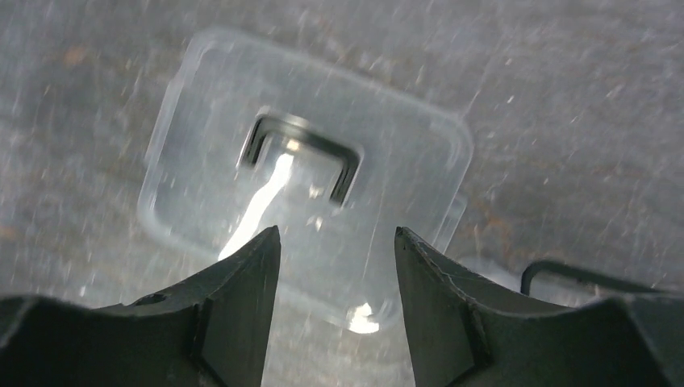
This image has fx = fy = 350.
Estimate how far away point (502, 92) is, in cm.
24.4
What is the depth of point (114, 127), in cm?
28.6
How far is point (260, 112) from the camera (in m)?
0.268
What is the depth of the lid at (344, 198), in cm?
27.5
